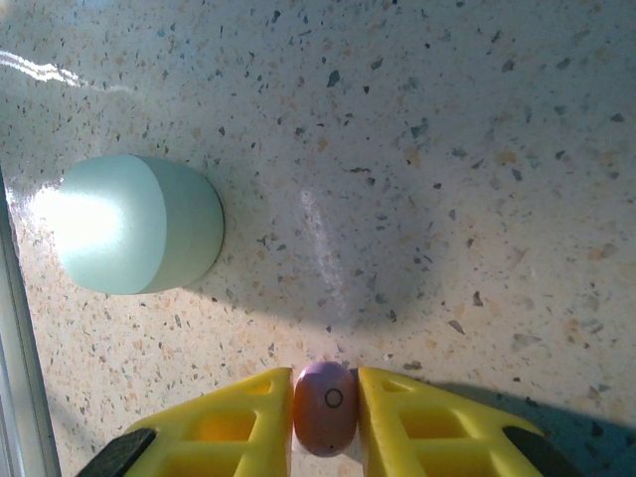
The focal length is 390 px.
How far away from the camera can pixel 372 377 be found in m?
0.083

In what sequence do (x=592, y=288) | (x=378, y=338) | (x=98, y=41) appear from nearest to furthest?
(x=592, y=288) → (x=378, y=338) → (x=98, y=41)

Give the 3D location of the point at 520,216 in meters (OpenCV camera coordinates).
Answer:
(0.040, -0.005, 0.078)

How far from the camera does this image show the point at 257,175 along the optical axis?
0.113m

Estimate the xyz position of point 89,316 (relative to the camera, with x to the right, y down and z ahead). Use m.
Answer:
(-0.097, 0.031, 0.163)

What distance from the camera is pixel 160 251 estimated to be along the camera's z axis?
0.327 ft

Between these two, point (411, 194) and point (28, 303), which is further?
point (28, 303)

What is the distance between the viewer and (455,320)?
8.5 cm

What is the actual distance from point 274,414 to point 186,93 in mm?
106

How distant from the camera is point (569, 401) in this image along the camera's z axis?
7.4 centimetres

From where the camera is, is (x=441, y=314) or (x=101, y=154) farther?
(x=101, y=154)

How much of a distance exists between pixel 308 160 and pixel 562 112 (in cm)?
5.8

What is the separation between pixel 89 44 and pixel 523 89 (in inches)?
6.47

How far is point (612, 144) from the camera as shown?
0.228 feet

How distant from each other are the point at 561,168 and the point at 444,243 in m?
0.027

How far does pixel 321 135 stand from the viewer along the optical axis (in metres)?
0.101

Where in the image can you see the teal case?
(139, 224)

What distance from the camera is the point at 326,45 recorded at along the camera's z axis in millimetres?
100
